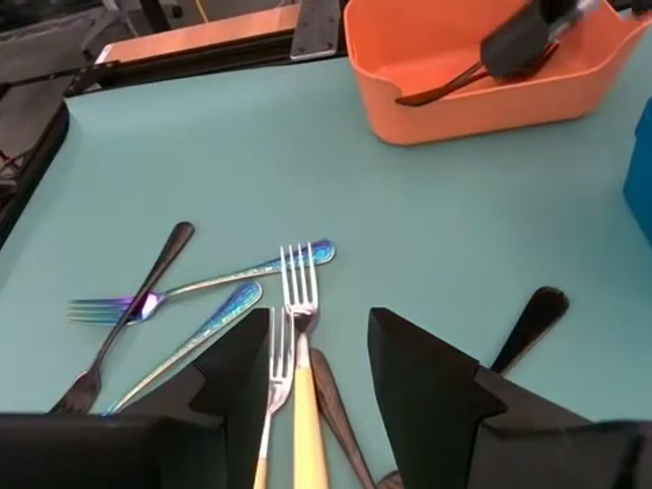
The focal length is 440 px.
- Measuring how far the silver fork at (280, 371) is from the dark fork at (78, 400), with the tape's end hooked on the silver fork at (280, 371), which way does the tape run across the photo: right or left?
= left
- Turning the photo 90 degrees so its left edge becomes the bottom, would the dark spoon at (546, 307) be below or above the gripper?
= above
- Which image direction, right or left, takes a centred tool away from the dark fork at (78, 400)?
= right
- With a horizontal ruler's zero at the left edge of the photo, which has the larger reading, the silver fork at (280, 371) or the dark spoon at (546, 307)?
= the dark spoon
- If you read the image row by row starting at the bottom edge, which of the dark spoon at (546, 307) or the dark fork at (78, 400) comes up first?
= the dark fork
